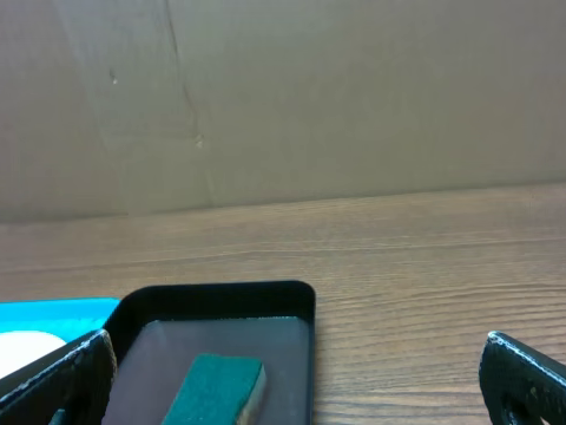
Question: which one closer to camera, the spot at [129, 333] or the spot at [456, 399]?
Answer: The spot at [456, 399].

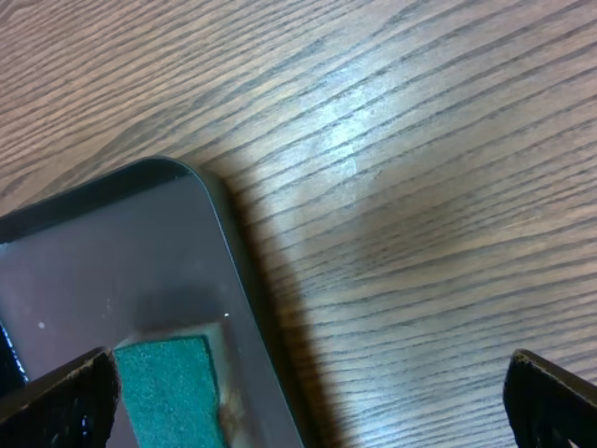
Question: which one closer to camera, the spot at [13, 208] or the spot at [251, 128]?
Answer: The spot at [251, 128].

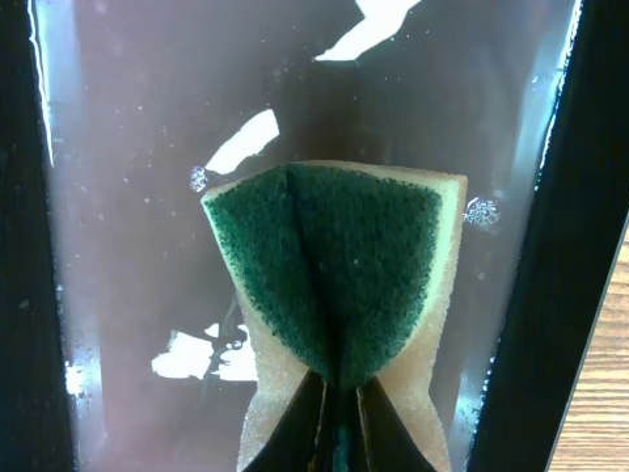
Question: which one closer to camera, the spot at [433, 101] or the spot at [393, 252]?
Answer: The spot at [393, 252].

